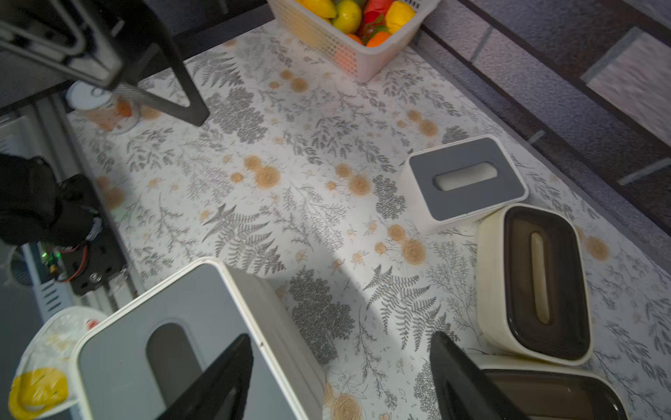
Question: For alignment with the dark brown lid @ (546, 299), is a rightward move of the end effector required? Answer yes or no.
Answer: yes

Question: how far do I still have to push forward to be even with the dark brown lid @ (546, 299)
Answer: approx. 6.9 in

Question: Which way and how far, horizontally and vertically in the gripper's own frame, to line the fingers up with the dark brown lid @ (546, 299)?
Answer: right 11.0 in, then down 6.0 in

